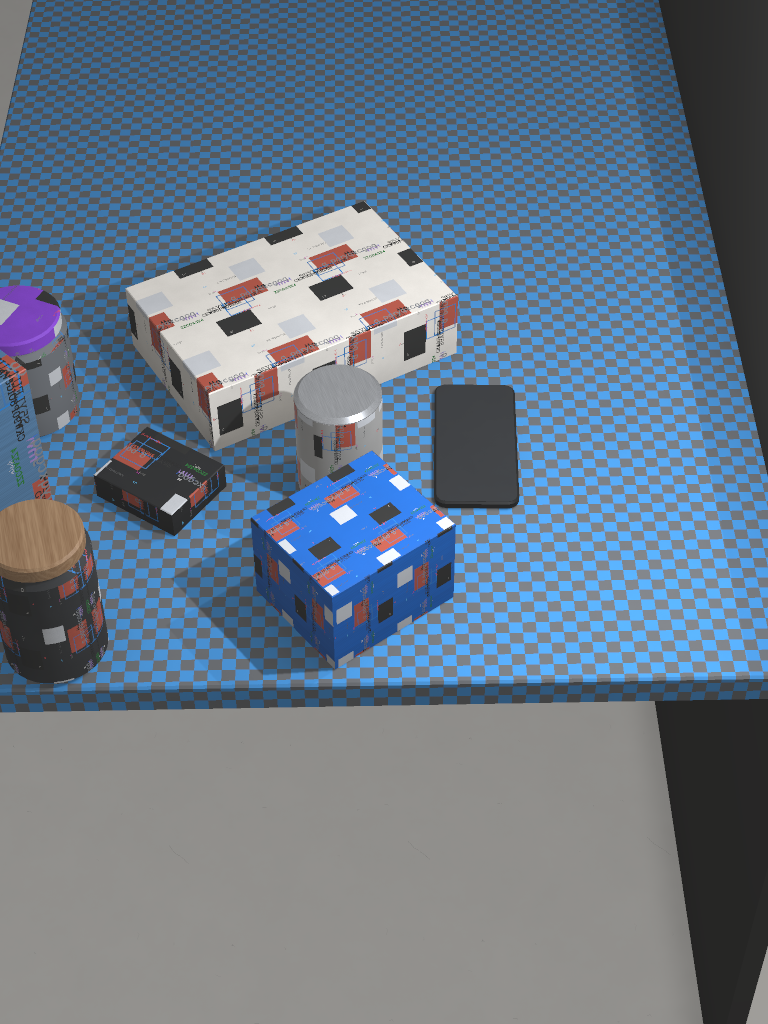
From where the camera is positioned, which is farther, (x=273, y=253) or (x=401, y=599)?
(x=273, y=253)

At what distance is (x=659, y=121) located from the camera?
196.6 centimetres

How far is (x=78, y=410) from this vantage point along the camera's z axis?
5.433ft

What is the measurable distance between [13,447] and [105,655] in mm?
182

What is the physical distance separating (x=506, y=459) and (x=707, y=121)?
483 millimetres

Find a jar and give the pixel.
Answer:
(49, 593)

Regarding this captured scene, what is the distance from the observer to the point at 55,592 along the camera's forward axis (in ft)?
4.452

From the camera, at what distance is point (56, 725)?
88.18 inches

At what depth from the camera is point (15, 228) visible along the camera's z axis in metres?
1.844

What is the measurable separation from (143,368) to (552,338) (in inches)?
15.23

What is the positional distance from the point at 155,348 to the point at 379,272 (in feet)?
0.717

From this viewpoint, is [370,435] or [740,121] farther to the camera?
[740,121]

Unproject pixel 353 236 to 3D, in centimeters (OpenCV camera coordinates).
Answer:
(-2.9, -26.1, 171.8)

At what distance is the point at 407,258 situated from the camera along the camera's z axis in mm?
1694

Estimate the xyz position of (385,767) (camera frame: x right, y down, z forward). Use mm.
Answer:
(2, 309, 2193)

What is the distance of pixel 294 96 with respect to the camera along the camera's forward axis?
200.5cm

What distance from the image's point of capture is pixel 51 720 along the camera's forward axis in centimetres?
224.5

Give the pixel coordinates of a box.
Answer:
(160,480)

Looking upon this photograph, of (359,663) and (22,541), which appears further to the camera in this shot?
(359,663)
